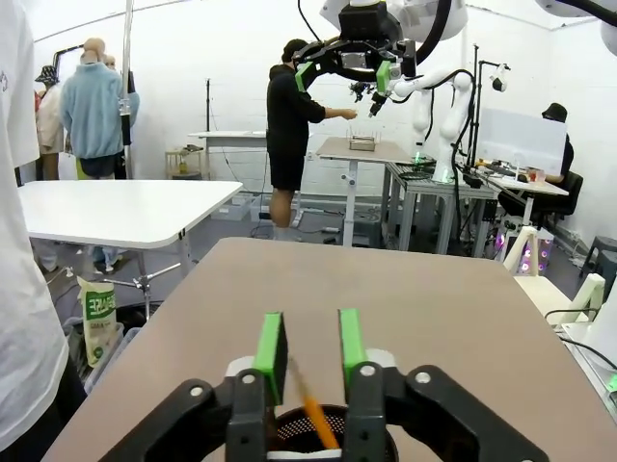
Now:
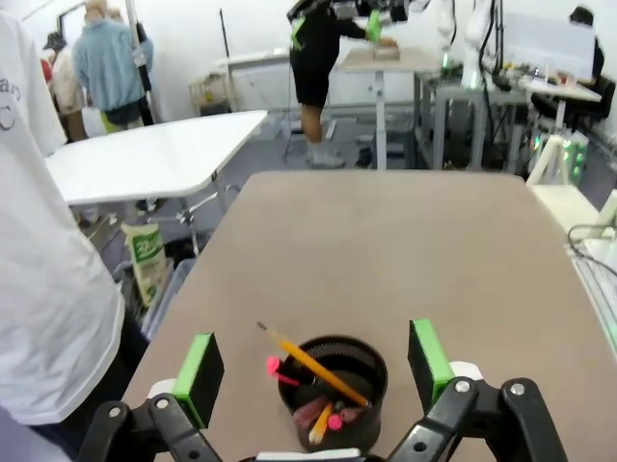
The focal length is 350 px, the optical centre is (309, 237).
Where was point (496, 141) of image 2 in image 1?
[462, 239]
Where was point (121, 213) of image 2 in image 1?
[79, 267]
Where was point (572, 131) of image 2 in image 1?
[537, 228]
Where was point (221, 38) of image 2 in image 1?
[204, 109]
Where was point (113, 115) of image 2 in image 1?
[88, 164]
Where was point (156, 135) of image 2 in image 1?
[128, 187]
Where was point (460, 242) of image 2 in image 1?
[442, 319]
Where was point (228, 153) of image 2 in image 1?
[199, 215]
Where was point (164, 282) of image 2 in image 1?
[112, 346]
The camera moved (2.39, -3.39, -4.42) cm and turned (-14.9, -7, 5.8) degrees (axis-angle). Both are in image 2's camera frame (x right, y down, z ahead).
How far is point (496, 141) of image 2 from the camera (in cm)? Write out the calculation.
Same point in image 1: (462, 239)
Lens distortion: too large to triangulate
Depth by eye ≈ 229.2 cm
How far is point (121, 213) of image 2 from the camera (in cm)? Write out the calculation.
Same point in image 1: (79, 267)
Lens distortion: too large to triangulate
Depth by eye ≈ 250.5 cm
